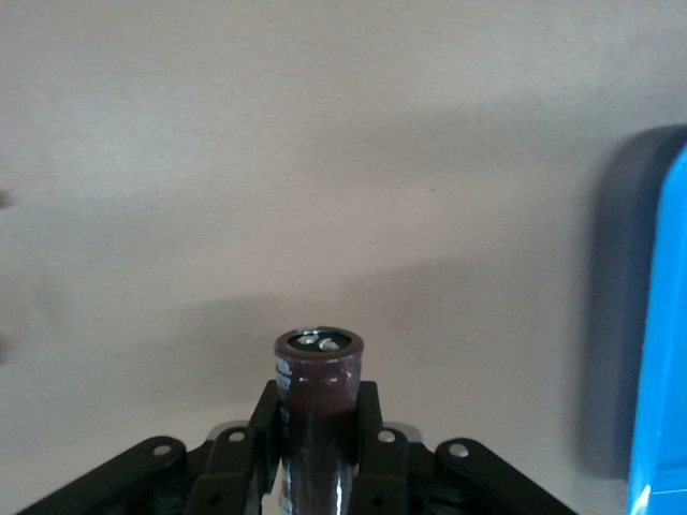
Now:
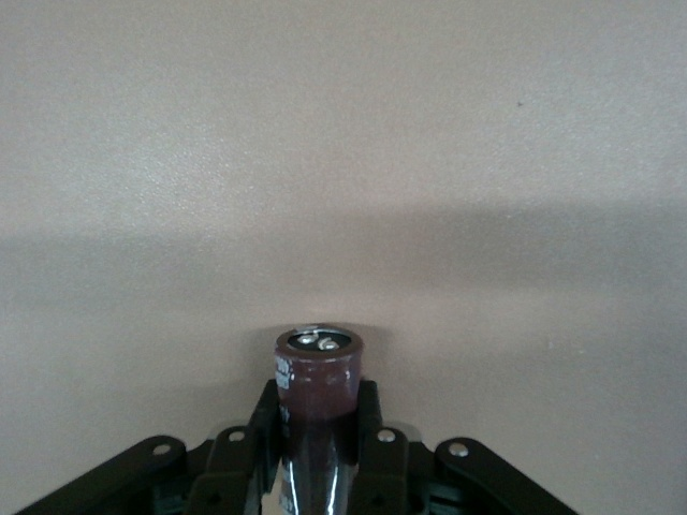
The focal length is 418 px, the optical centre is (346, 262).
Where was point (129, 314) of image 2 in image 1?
[185, 357]
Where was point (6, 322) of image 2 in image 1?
[100, 372]
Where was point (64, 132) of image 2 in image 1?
[118, 243]
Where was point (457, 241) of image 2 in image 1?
[400, 282]
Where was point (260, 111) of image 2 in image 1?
[255, 214]
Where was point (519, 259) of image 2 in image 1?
[442, 288]
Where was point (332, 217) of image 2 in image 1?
[314, 277]
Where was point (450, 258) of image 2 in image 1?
[397, 293]
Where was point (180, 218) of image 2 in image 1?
[211, 290]
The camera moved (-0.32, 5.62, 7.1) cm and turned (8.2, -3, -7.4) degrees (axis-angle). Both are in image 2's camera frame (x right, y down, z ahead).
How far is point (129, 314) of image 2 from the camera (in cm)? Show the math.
Same point in image 1: (185, 357)
Lens distortion: small
With the camera's turn undone = (185, 357) rotated by (-8.2, 3, 7.4) degrees = (189, 399)
Disparity in y = 399 - 314 = 85 px
Pixels from centre = 399 - 262 = 137 px
Depth = (focal length * move down - pixels from centre * move ahead) / disparity = (418 * 5.62 - 137 * 7.1) / 85 = (2349.16 - 972.7) / 85 = 1376.46 / 85 = 16.2 cm
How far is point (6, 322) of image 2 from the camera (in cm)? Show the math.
Same point in image 1: (100, 372)
Lens distortion: small
With the camera's turn undone = (100, 372) rotated by (-8.2, 3, 7.4) degrees = (103, 402)
Disparity in x = 103 - 6 = 97 px
Pixels from centre = 103 - 346 = -243 px
Depth = (focal length * move right - pixels from centre * move ahead) / disparity = (418 * (-0.32) - (-243) * 7.1) / 97 = (-133.76 - (-1725.3)) / 97 = 1591.54 / 97 = 16.4 cm
